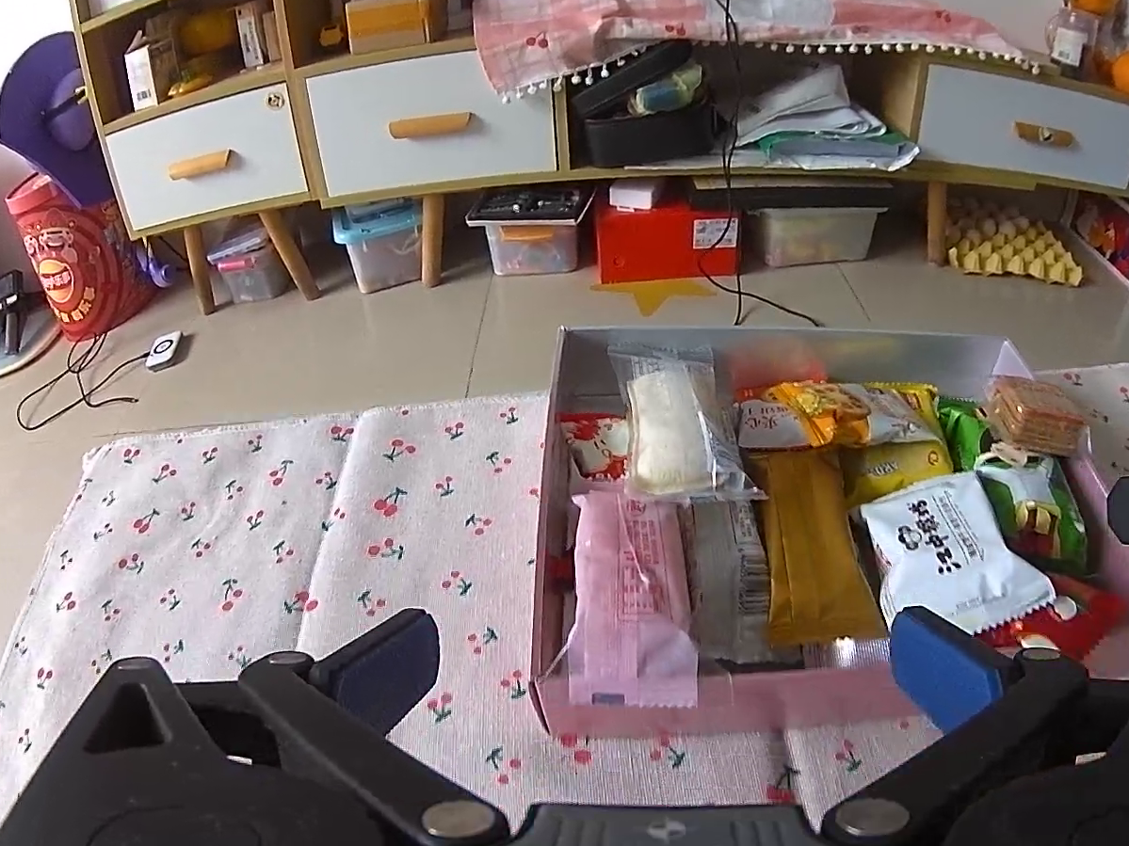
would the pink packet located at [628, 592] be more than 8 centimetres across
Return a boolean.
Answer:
False
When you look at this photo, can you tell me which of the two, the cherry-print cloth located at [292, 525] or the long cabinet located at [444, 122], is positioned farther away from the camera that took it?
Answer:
The long cabinet
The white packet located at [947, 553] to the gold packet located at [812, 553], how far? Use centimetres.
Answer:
5.2 centimetres
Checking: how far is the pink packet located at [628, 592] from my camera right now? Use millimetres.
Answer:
218 millimetres
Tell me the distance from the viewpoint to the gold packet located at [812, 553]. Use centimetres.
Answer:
26.0 centimetres
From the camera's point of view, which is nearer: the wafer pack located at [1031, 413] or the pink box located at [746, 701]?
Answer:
The pink box
